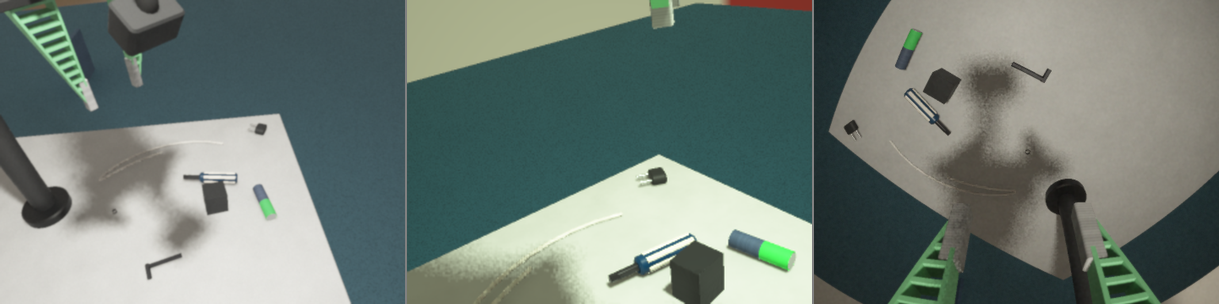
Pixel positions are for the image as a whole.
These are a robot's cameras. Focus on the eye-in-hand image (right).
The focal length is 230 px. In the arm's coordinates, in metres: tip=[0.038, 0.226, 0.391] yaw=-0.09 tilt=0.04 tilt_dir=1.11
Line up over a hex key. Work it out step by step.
Hex key: pixel (1032, 73)
Going straight down, the gripper lands at: (1016, 79)
Offset right in the picture: about 0.026 m
Offset up in the picture: about 0.010 m
Picture right, in the arm's axes = (cos(yaw), sin(yaw)) = (cos(-0.09), sin(-0.09)) = (0.996, -0.090)
Picture up, in the arm's axes = (-sin(yaw), cos(yaw)) = (0.090, 0.996)
Move = offset right * picture right + offset up * picture up = 0.026 * (0.996, -0.090) + 0.010 * (0.090, 0.996) = (0.027, 0.008) m
New position = tip + move = (0.038, 0.226) + (0.027, 0.008) = (0.065, 0.234) m
Distance to move = sqrt(0.027^2 + 0.008^2) = 0.028 m
Lined up to begin with (within 0.02 m)? 0.028 >= 0.02, so no
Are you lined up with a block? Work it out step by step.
Block: pixel (941, 85)
Going straight down, the gripper lands at: (1016, 79)
Offset right in the picture: about -0.112 m
Offset up in the picture: about 0.003 m
Picture right, in the arm's axes = (cos(yaw), sin(yaw)) = (cos(-0.09), sin(-0.09)) = (0.996, -0.090)
Picture up, in the arm's axes = (-sin(yaw), cos(yaw)) = (0.090, 0.996)
Move = offset right * picture right + offset up * picture up = -0.112 * (0.996, -0.090) + 0.003 * (0.090, 0.996) = (-0.111, 0.013) m
New position = tip + move = (0.038, 0.226) + (-0.111, 0.013) = (-0.073, 0.239) m
Distance to move = sqrt((-0.111)^2 + 0.013^2) = 0.112 m
Lined up (within 0.02 m)? 0.112 >= 0.02, so no
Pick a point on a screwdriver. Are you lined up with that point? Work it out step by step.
Screwdriver: pixel (924, 108)
Going straight down, the gripper lands at: (1016, 79)
Offset right in the picture: about -0.158 m
Offset up in the picture: about -0.038 m
Picture right, in the arm's axes = (cos(yaw), sin(yaw)) = (cos(-0.09), sin(-0.09)) = (0.996, -0.090)
Picture up, in the arm's axes = (-sin(yaw), cos(yaw)) = (0.090, 0.996)
Move = offset right * picture right + offset up * picture up = -0.158 * (0.996, -0.090) + (-0.038) * (0.090, 0.996) = (-0.161, -0.024) m
New position = tip + move = (0.038, 0.226) + (-0.161, -0.024) = (-0.123, 0.202) m
Distance to move = sqrt((-0.161)^2 + (-0.024)^2) = 0.163 m
Lined up (within 0.02 m)? 0.163 >= 0.02, so no
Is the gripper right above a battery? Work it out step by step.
Battery: pixel (908, 49)
Going straight down, the gripper lands at: (1016, 79)
Offset right in the picture: about -0.174 m
Offset up in the picture: about 0.066 m
Picture right, in the arm's axes = (cos(yaw), sin(yaw)) = (cos(-0.09), sin(-0.09)) = (0.996, -0.090)
Picture up, in the arm's axes = (-sin(yaw), cos(yaw)) = (0.090, 0.996)
Move = offset right * picture right + offset up * picture up = -0.174 * (0.996, -0.090) + 0.066 * (0.090, 0.996) = (-0.167, 0.081) m
New position = tip + move = (0.038, 0.226) + (-0.167, 0.081) = (-0.129, 0.307) m
Distance to move = sqrt((-0.167)^2 + 0.081^2) = 0.186 m
Lined up (within 0.02 m)? 0.186 >= 0.02, so no
